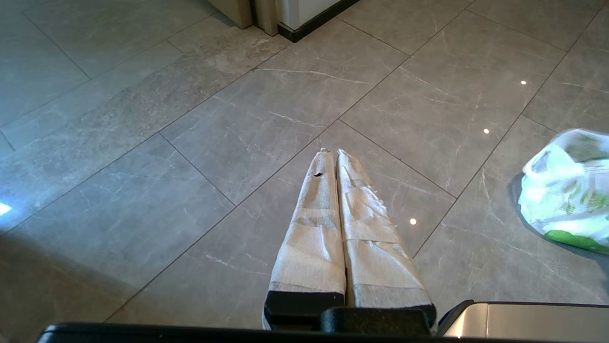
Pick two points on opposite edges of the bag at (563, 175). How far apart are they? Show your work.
Physical span ~ 26.6 cm
Edge pixels: (563, 132), (563, 244)
Span in the image = 244 - 132 = 112 px
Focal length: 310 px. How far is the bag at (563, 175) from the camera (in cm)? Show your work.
Depth = focal length * physical span / span in the image = 310 * 26.6 / 112 = 73.6 cm
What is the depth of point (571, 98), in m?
1.00
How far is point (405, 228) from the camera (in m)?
0.77
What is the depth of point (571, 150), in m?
0.72
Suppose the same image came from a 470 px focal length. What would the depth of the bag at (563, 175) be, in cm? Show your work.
Depth = focal length * physical span / span in the image = 470 * 26.6 / 112 = 111.6 cm
